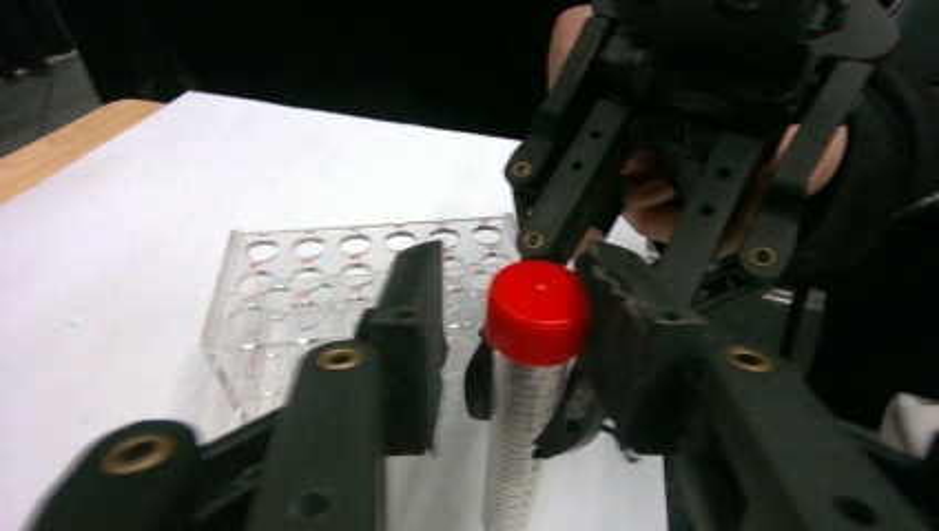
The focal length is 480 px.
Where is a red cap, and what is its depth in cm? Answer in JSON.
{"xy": [539, 304], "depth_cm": 9.3}
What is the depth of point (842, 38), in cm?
10.9
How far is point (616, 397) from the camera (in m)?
0.075
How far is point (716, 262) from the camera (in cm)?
11.1
